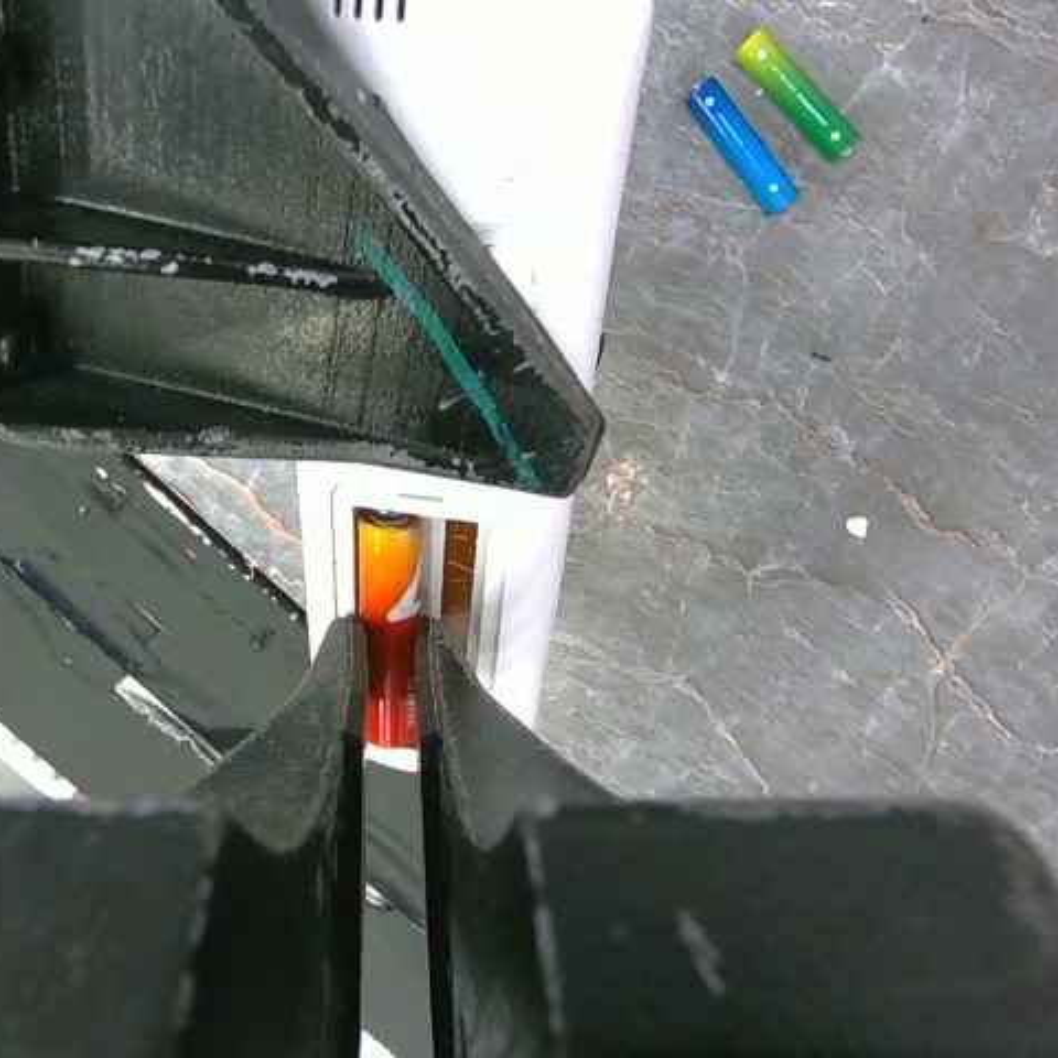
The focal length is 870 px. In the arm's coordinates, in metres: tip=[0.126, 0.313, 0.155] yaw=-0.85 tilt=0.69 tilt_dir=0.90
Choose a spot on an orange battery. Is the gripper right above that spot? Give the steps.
Orange battery: pixel (389, 578)
Spot straight below the gripper: (391, 635)
Offset right in the image: about 0.001 m
Offset up in the image: about 0.012 m
Image right, in the arm's axes = (cos(yaw), sin(yaw)) = (cos(-0.85), sin(-0.85)) = (0.660, -0.751)
Image up, in the arm's axes = (-sin(yaw), cos(yaw)) = (0.751, 0.660)
Move = offset right * image right + offset up * image up = 0.001 * (0.660, -0.751) + 0.012 * (0.751, 0.660) = (0.010, 0.007) m
Goal = tip + move = (0.126, 0.313) + (0.010, 0.007) = (0.136, 0.320) m
Length of the move = sqrt(0.010^2 + 0.007^2) = 0.012 m
Lined up (within 0.02 m)? 0.012 < 0.02, so yes
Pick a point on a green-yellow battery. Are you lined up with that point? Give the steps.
Green-yellow battery: pixel (801, 95)
Spot straight below the gripper: (391, 635)
Offset right in the image: about 0.099 m
Offset up in the image: about 0.118 m
Image right, in the arm's axes = (cos(yaw), sin(yaw)) = (cos(-0.85), sin(-0.85)) = (0.660, -0.751)
Image up, in the arm's axes = (-sin(yaw), cos(yaw)) = (0.751, 0.660)
Move = offset right * image right + offset up * image up = 0.099 * (0.660, -0.751) + 0.118 * (0.751, 0.660) = (0.154, 0.004) m
Goal = tip + move = (0.126, 0.313) + (0.154, 0.004) = (0.280, 0.317) m
Length of the move = sqrt(0.154^2 + 0.004^2) = 0.154 m
Lined up (within 0.02 m)? 0.154 >= 0.02, so no
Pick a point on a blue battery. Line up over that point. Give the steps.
Blue battery: pixel (737, 144)
Spot straight below the gripper: (391, 635)
Offset right in the image: about 0.082 m
Offset up in the image: about 0.106 m
Image right, in the arm's axes = (cos(yaw), sin(yaw)) = (cos(-0.85), sin(-0.85)) = (0.660, -0.751)
Image up, in the arm's axes = (-sin(yaw), cos(yaw)) = (0.751, 0.660)
Move = offset right * image right + offset up * image up = 0.082 * (0.660, -0.751) + 0.106 * (0.751, 0.660) = (0.134, 0.008) m
Goal = tip + move = (0.126, 0.313) + (0.134, 0.008) = (0.260, 0.321) m
Length of the move = sqrt(0.134^2 + 0.008^2) = 0.134 m
Lined up before moving (within 0.02 m)? 0.134 >= 0.02, so no
